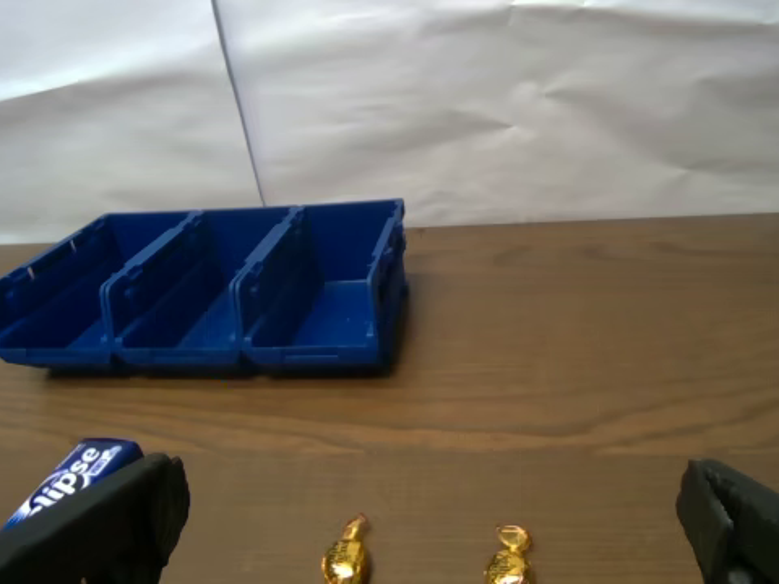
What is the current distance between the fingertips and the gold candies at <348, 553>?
18.9 centimeters
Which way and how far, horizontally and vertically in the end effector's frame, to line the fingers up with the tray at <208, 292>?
22.1 centimeters left, then 15.6 centimeters down
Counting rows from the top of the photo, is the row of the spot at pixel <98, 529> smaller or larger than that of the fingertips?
larger
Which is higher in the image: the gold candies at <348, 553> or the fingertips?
the fingertips
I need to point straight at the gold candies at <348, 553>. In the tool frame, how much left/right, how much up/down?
4.6 centimeters left, then 15.8 centimeters down
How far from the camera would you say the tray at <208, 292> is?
49.2 centimeters
